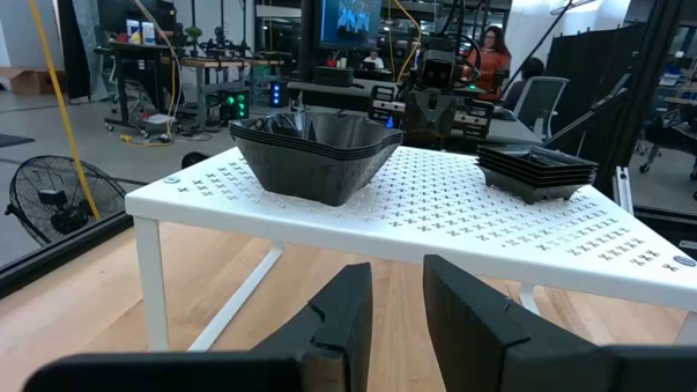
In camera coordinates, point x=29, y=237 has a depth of 1.94 meters.
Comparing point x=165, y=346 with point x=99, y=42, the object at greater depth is point x=99, y=42.
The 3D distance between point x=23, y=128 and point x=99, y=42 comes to 1.23 meters.
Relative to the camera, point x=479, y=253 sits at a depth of 0.22 meters.
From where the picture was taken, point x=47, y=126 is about 4.05 meters away.
